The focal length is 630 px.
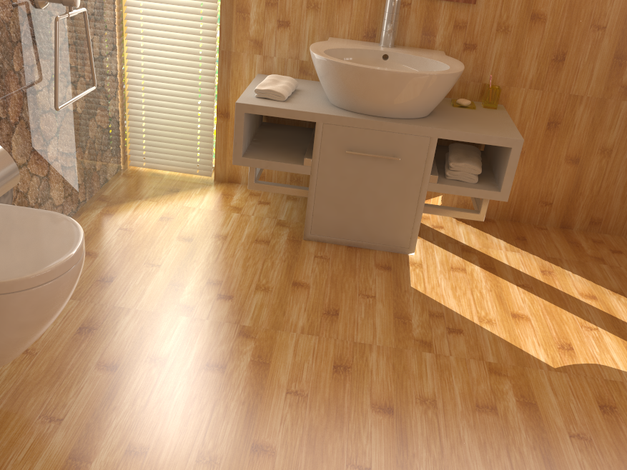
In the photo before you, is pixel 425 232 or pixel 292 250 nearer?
pixel 292 250

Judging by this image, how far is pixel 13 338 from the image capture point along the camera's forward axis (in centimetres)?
147

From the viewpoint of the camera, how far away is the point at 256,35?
9.39ft

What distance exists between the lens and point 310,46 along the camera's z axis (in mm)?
2603

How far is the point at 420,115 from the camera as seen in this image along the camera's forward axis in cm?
255

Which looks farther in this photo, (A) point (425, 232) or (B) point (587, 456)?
(A) point (425, 232)

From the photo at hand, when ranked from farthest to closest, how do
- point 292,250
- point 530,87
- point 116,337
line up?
1. point 530,87
2. point 292,250
3. point 116,337

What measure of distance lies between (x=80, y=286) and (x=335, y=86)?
1.22 metres

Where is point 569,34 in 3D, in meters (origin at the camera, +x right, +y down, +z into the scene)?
(1.10, -0.86, 2.73)

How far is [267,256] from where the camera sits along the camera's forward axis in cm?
260

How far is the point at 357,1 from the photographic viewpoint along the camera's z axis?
275 centimetres

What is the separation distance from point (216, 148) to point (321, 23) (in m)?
0.79

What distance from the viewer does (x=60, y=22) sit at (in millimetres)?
2306

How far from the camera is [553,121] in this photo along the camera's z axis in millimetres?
2903

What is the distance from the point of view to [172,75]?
298cm

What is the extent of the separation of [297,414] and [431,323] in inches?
27.5

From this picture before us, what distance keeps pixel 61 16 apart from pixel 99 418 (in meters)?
1.30

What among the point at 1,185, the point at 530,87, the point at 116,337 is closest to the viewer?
the point at 1,185

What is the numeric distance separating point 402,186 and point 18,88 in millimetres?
1463

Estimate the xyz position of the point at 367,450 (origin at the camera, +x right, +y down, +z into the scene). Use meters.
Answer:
(0.15, 0.58, 1.73)

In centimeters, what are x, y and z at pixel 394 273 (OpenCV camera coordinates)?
(33, 16, 258)

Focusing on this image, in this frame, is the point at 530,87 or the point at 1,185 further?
the point at 530,87

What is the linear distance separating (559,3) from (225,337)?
196 centimetres
